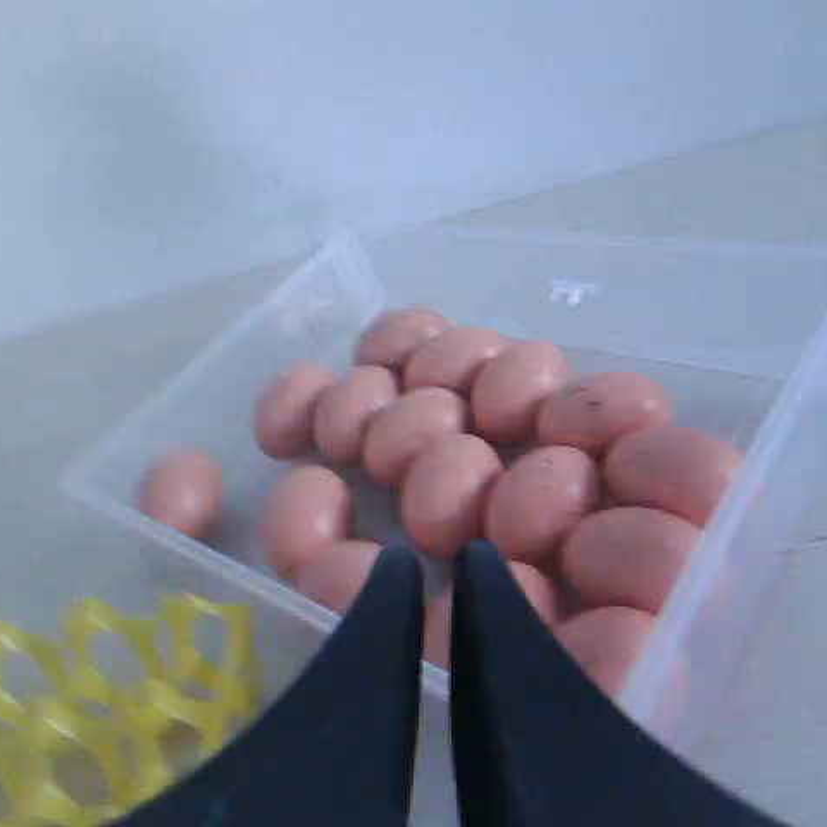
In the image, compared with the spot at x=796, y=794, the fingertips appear higher.
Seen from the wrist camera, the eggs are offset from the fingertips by 0.8 cm right.
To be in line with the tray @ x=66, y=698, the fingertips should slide 15.1 cm left.
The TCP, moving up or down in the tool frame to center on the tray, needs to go 17.5 cm down.
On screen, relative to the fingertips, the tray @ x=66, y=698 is lower.
